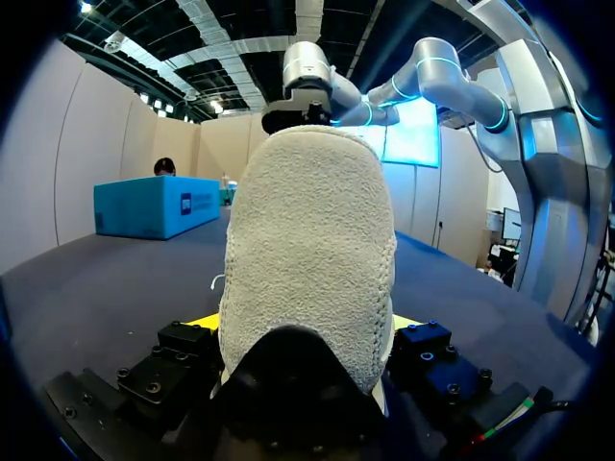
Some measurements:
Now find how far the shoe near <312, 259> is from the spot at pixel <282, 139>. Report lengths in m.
0.043
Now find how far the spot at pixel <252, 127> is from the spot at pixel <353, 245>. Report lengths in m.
2.676
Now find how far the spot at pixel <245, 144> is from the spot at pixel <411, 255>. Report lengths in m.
2.467
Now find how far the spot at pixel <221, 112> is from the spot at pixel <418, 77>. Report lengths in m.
6.171
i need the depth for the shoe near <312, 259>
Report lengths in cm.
6.0
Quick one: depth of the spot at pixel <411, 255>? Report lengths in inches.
14.8
